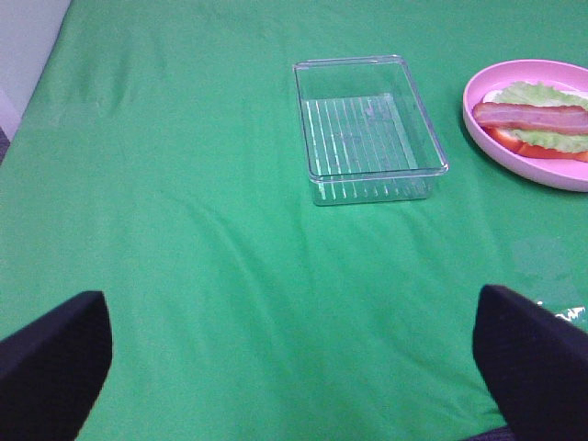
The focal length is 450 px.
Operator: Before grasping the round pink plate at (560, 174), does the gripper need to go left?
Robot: No.
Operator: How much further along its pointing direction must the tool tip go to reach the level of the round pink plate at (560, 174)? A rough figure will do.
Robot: ~32 centimeters.
